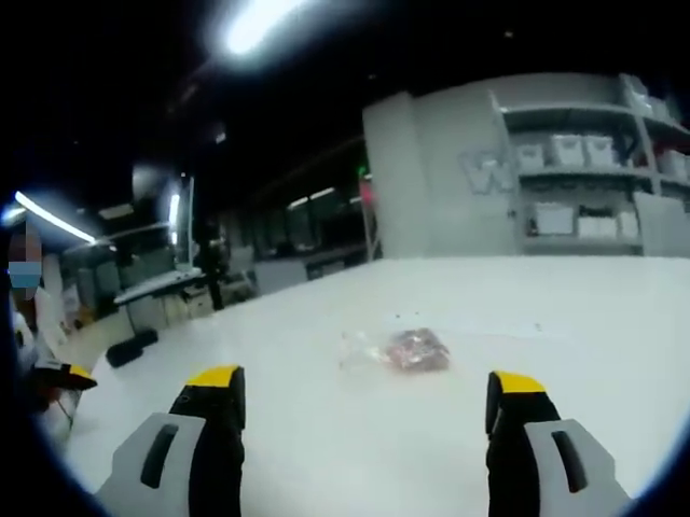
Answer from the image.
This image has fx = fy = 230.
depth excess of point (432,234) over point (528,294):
279.0 centimetres
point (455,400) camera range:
17.5 centimetres
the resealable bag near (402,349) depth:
29.3 centimetres
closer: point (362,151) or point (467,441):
point (467,441)
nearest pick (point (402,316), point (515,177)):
point (402,316)
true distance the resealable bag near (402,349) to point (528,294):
31.6 centimetres
